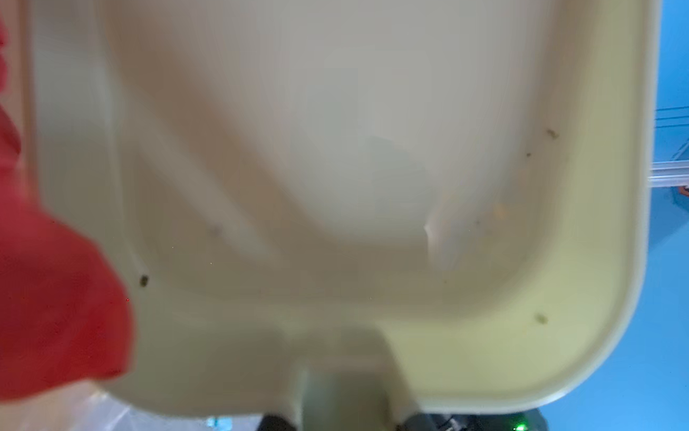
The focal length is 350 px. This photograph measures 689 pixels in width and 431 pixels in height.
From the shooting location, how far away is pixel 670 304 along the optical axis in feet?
2.765

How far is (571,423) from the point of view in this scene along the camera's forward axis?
86.8cm

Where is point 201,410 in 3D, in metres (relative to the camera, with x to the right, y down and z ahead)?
(-0.029, 0.036, 0.076)

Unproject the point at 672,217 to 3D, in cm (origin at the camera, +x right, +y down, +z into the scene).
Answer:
(80.3, 0.1, 87.1)

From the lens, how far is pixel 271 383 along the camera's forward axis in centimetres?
8.0

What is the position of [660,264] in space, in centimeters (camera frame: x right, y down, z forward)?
(75.5, 10.6, 86.3)

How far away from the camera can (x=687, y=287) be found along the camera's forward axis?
0.836 metres

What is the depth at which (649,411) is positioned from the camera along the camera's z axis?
2.689ft

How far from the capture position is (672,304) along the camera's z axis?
0.841 m

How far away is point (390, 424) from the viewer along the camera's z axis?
79 millimetres

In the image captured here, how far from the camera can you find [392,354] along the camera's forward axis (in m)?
0.085

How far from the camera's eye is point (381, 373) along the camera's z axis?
77mm
